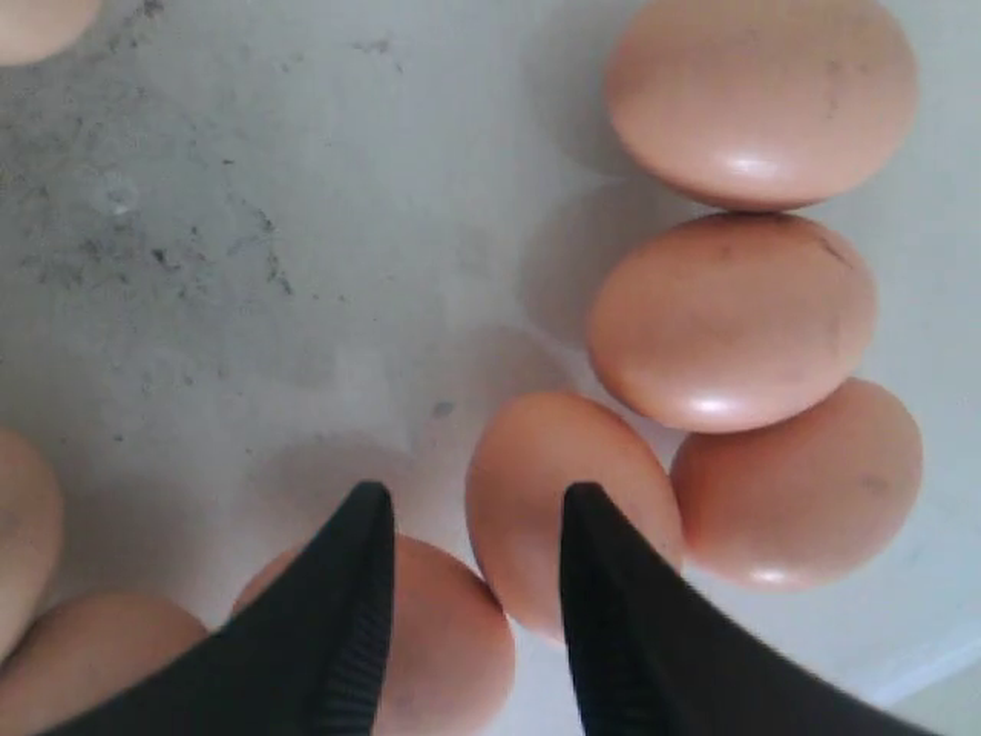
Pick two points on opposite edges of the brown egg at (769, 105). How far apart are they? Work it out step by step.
Actual size ≈ 4.8 cm
Edges: (609, 105), (915, 105)
Apparent size = 915 - 609 = 306 px
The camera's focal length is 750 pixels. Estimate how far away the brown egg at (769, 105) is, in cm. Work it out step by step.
Distance = focal length · actual size / apparent size = 750 · 4.8 / 306 = 11.8 cm
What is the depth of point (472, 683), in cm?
12.9
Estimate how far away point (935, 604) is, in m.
0.248
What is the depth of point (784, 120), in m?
0.117
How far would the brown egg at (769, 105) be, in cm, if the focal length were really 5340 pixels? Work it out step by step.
Distance = focal length · actual size / apparent size = 5340 · 4.8 / 306 = 83.8 cm
